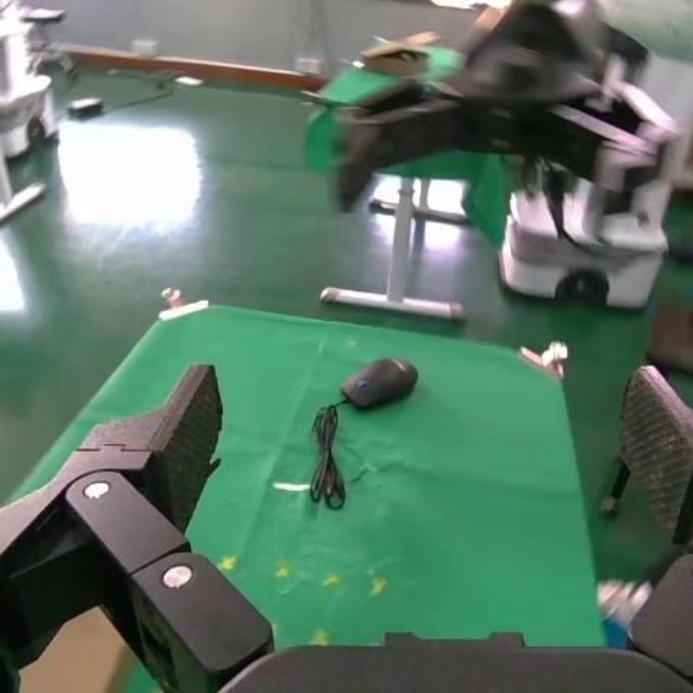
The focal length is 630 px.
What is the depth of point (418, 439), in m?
0.62
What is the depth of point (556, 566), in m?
0.52
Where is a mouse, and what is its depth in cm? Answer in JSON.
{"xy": [379, 385], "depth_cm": 65.5}
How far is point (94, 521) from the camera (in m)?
0.10
